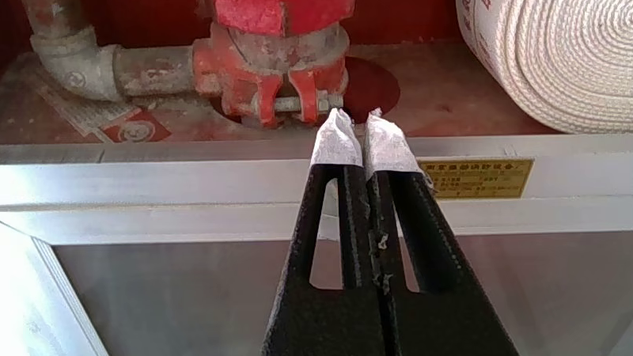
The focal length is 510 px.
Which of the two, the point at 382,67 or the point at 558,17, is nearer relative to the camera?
the point at 558,17

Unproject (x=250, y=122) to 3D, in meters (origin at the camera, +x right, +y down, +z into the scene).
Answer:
(-0.045, -0.038, 0.340)

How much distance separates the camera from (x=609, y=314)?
42.6cm

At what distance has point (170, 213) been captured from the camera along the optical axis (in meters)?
0.332

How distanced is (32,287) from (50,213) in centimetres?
9.6

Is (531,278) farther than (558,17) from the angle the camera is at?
Yes

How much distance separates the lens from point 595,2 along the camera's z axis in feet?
0.907

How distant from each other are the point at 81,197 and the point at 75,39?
0.105 metres

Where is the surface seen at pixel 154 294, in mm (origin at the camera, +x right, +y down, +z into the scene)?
(-126, 90, 400)

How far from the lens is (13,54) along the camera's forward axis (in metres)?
0.405

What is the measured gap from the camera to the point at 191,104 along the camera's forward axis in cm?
36.8

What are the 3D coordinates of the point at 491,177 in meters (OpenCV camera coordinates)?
(0.107, 0.000, 0.313)

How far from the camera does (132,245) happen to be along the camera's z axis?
35.7 cm

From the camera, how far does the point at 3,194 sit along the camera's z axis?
0.321m

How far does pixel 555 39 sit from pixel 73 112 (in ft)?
1.069

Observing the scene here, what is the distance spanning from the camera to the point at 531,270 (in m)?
0.380

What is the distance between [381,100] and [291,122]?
0.244 ft

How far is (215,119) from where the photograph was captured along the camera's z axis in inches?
13.99

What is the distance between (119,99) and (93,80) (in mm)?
21

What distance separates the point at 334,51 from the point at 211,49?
0.084 meters
